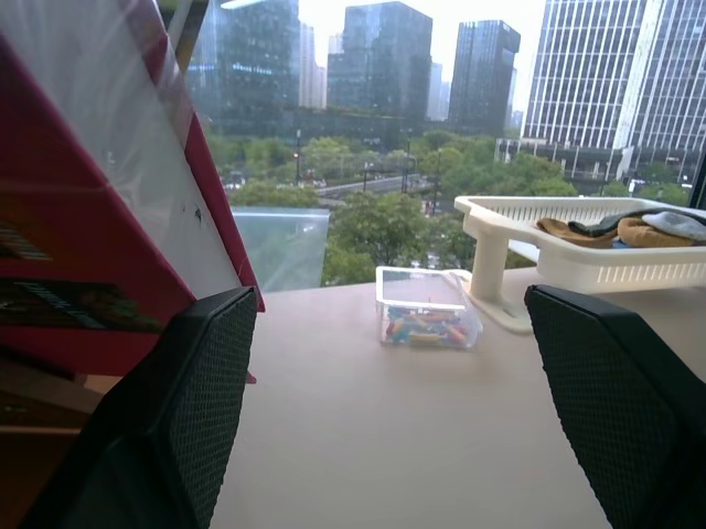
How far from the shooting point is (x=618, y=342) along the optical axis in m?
0.07

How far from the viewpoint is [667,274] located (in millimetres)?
475

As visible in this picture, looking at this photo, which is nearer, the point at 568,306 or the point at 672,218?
the point at 568,306

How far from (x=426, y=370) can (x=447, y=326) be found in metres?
0.07

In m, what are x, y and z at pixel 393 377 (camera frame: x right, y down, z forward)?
(0.035, 0.097, 0.378)

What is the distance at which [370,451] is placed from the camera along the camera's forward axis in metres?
0.29

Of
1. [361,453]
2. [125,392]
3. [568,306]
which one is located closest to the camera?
[125,392]

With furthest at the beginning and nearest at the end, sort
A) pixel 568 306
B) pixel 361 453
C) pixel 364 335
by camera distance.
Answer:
pixel 364 335
pixel 361 453
pixel 568 306

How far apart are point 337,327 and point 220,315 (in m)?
0.39

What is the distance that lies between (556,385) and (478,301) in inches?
17.53

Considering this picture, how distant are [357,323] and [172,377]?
41.4 cm

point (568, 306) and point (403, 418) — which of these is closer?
point (568, 306)

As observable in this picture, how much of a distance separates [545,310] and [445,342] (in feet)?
1.14

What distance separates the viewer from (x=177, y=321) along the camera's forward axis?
78 mm

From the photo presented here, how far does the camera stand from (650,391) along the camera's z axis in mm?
63

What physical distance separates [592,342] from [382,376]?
0.31m

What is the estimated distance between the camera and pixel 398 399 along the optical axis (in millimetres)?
349

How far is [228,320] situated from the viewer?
8.2 centimetres

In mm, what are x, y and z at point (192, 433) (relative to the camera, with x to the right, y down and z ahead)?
(-24, 25, 64)

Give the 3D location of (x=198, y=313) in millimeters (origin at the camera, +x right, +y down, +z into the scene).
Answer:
(-28, 9, 79)

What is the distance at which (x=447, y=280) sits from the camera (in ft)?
1.77

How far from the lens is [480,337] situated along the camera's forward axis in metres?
0.45
